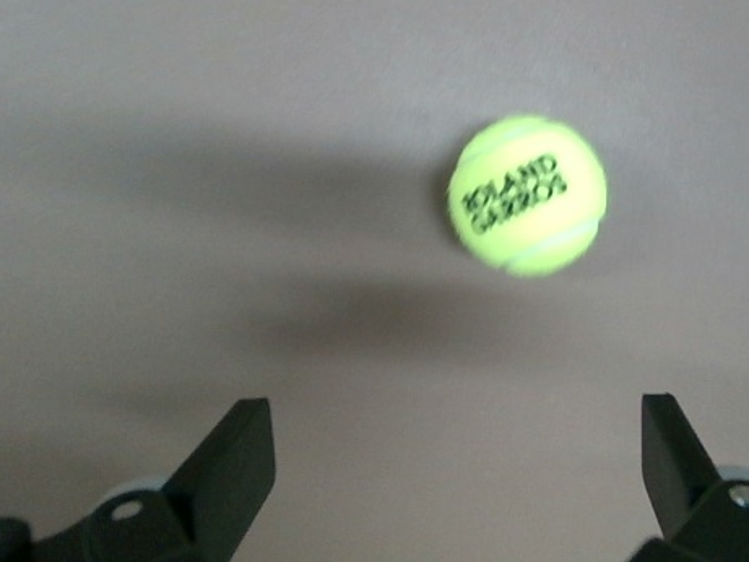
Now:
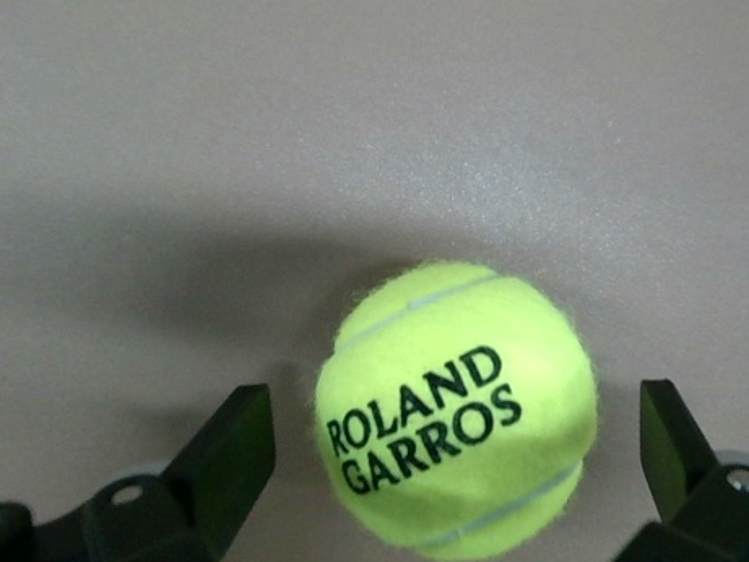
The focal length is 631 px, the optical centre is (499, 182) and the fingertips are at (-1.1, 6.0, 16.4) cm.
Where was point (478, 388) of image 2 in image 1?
[545, 175]
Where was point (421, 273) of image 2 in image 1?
[508, 122]
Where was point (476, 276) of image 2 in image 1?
[541, 122]
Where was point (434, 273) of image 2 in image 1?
[516, 122]
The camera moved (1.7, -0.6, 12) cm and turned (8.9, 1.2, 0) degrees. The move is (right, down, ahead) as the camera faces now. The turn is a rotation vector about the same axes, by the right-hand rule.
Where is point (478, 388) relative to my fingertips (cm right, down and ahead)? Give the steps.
In image 1: (545, 175)
Lens distortion: small
Corrected for the turn = (545, 175) rotated by (-8.9, -1.2, 0) degrees = (532, 274)
Shift in y = 274 - 388 = -114 px
Pixels from centre = 274 - 182 = 92 px
Depth = (focal length * move down - pixels from centre * move ahead) / shift = (631 * (-0.6) - 92 * 12) / (-114) = (-378.6 - 1104) / (-114) = -1482.6 / (-114) = 13.0 cm
Right of the camera = (x - centre x) * depth / focal length = (478 - 499) * 13.0 / 631 = -0.4 cm
Down from the camera = (y - centre y) * depth / focal length = (388 - 182) * 13.0 / 631 = 4.2 cm
From the fingertips = (right, down, depth) - fingertips = (-0.4, 4.2, 13.0) - (-1.1, 6.0, 16.4) = (0.7, -1.8, -3.4) cm
Would the fingertips close on that exact spot? no
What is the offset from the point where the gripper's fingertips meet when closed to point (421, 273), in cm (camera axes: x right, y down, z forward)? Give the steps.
In image 1: (508, 122)
Lens distortion: small
Corrected for the turn = (508, 122) rotated by (-8.9, -1.2, 0) degrees = (495, 220)
Shift in x = 495 - 421 = 74 px
Pixels from centre = 495 - 499 = -4 px
Depth = (focal length * move right - pixels from centre * move ahead) / shift = (631 * 1.7 - (-4) * 12) / 74 = (1072.7 - (-48)) / 74 = 1120.7 / 74 = 15.1 cm
Right of the camera = (x - centre x) * depth / focal length = (421 - 499) * 15.1 / 631 = -1.9 cm
Down from the camera = (y - centre y) * depth / focal length = (273 - 182) * 15.1 / 631 = 2.2 cm
From the fingertips = (right, down, depth) - fingertips = (-1.9, 2.2, 15.1) - (-1.1, 6.0, 16.4) = (-0.8, -3.8, -1.3) cm
Would the fingertips close on that exact spot? no
